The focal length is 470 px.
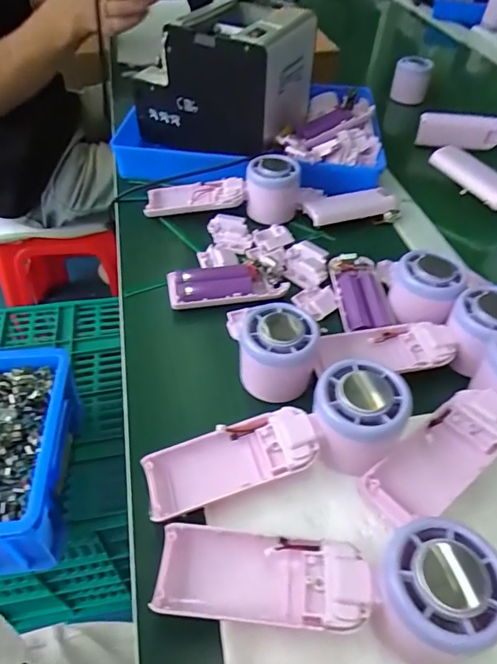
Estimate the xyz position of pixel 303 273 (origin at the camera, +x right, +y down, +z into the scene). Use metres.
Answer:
(0.053, -0.055, 0.442)

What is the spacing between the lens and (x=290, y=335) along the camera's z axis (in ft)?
1.067

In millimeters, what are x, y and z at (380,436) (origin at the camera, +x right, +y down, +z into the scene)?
(75, 60, 266)

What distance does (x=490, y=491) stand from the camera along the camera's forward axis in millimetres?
293

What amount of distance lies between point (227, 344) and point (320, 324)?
22.6cm

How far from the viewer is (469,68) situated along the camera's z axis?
1.034 metres

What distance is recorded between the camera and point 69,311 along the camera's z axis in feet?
2.888

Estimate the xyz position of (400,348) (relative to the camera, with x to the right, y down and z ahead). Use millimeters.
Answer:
(120, 13, 367)

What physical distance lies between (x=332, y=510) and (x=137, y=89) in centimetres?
51.3

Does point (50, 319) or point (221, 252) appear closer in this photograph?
point (221, 252)

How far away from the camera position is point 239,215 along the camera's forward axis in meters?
0.497

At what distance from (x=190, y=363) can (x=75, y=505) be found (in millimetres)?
257

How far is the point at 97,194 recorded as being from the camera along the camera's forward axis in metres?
0.845

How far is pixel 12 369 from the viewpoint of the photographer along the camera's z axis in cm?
64.4

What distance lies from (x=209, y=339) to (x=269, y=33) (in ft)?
1.120

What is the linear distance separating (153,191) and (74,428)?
0.375 m

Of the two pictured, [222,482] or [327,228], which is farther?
[327,228]

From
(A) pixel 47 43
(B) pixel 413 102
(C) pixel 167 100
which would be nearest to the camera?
(C) pixel 167 100

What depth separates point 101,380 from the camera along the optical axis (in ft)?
2.575

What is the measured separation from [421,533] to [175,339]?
400mm

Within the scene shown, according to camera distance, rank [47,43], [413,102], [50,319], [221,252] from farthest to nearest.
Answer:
[50,319] → [413,102] → [47,43] → [221,252]

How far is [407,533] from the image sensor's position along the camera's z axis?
226 millimetres

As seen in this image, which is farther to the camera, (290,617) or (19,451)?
(19,451)
